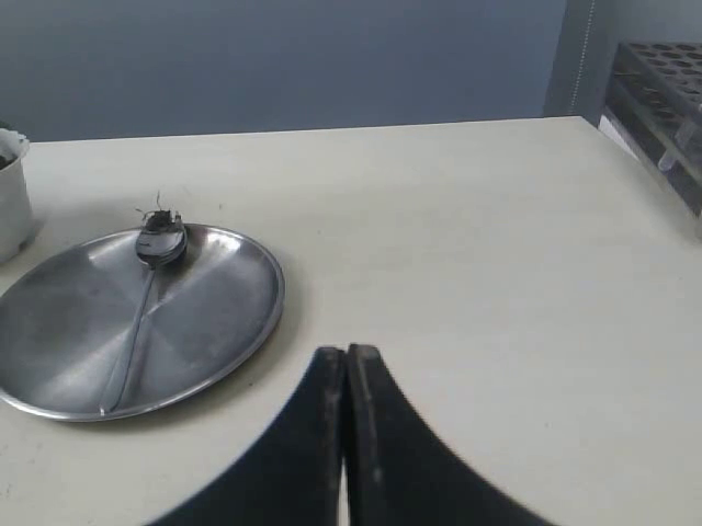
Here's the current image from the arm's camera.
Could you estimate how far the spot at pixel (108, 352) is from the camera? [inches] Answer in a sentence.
It's about 14.3 inches away.
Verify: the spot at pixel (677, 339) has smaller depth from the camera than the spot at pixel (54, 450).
No
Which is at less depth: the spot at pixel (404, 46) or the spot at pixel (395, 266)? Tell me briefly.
The spot at pixel (395, 266), by the look of it.
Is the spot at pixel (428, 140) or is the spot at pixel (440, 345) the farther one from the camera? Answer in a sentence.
The spot at pixel (428, 140) lies farther out.
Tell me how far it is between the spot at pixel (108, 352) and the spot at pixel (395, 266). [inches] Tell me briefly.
About 8.7 inches apart.
